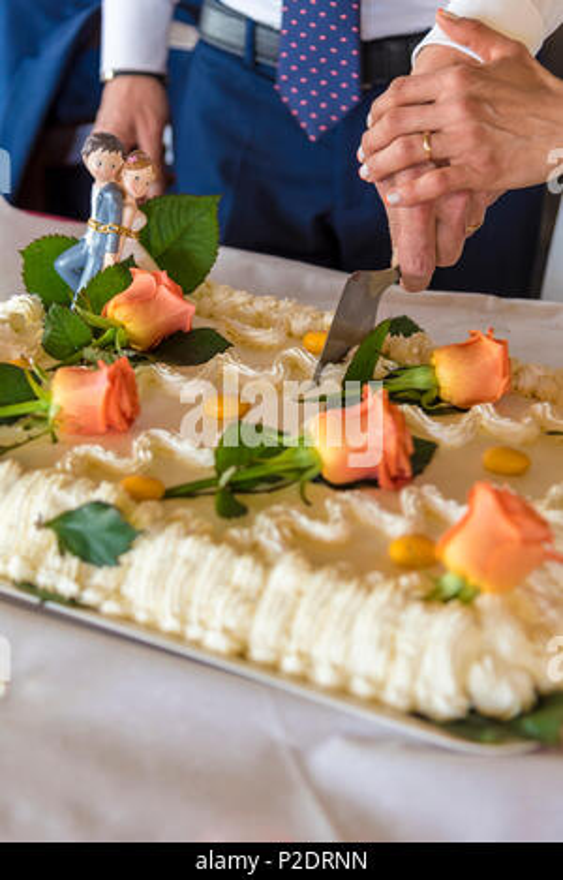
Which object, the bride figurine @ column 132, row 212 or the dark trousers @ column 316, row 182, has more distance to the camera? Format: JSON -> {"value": "dark trousers"}
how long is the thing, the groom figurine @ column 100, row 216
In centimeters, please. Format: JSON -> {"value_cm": 13.0}
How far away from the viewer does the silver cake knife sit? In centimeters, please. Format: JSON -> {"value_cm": 113.7}
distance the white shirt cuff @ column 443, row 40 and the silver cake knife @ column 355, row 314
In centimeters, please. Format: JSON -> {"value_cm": 26.5}
